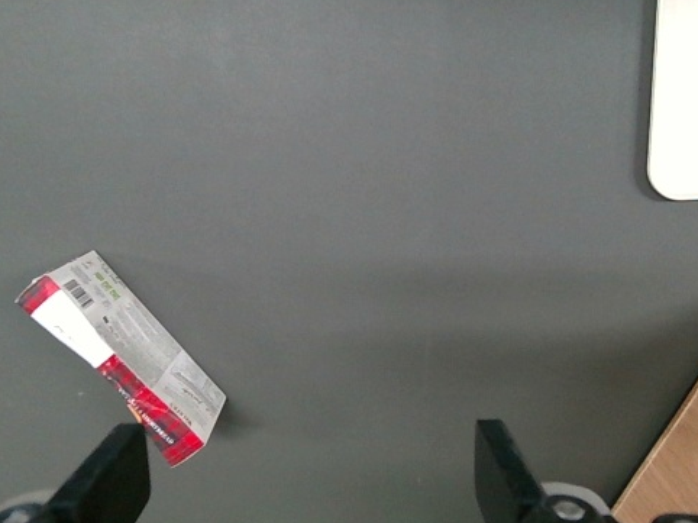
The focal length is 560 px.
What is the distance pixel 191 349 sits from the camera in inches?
24.16

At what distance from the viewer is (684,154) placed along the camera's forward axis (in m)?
0.556

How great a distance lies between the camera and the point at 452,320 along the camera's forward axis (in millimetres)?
603

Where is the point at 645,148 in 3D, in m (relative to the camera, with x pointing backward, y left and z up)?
(-0.557, -0.297, 0.113)

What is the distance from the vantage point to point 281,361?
0.616 meters

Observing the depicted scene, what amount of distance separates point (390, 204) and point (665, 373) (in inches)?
14.03

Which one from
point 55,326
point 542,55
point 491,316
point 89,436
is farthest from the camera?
point 89,436

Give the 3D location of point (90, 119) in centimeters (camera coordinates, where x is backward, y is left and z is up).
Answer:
(-55.5, 25.8, 14.2)

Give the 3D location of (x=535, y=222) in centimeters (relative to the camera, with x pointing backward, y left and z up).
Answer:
(-57.6, -19.1, 4.0)

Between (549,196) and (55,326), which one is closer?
(55,326)

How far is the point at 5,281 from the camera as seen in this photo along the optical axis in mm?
597

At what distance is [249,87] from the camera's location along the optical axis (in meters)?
0.546

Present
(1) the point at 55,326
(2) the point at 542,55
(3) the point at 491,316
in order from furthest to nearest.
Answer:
(3) the point at 491,316
(2) the point at 542,55
(1) the point at 55,326

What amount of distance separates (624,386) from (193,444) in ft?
1.509

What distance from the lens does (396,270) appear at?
58.9 cm

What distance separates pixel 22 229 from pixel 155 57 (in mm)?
229

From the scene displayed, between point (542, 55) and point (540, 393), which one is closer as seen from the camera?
point (542, 55)

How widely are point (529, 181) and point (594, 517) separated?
50.0 centimetres

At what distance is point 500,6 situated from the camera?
0.527m

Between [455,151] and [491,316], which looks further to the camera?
[491,316]

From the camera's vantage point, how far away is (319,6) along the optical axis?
0.528 meters

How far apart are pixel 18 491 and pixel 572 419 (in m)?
0.643

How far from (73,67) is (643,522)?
0.749 m
